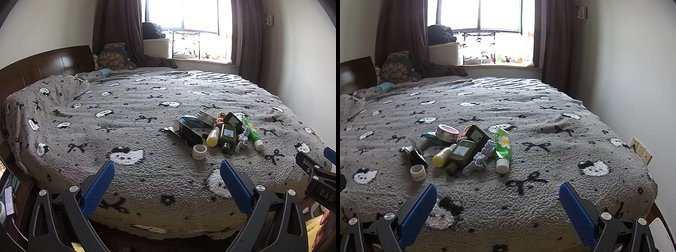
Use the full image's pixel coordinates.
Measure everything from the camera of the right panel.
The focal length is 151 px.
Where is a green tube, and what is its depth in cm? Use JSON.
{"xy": [502, 149], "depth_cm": 37.6}
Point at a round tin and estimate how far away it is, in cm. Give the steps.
Location: (447, 133)
Edge pixels: (436, 129), (458, 138)
Apparent size = sqrt((458 - 436)^2 + (138 - 129)^2) = 24 px
Real size ≈ 6.7 cm
Depth = focal length * real size / apparent size = 151 * 6.7 / 24 = 42.2 cm
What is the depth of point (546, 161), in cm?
35.6
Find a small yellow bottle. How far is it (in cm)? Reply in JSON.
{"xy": [443, 155], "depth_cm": 33.8}
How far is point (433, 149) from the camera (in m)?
0.40
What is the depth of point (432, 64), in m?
1.55
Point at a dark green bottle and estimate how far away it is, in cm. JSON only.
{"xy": [460, 156], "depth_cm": 33.7}
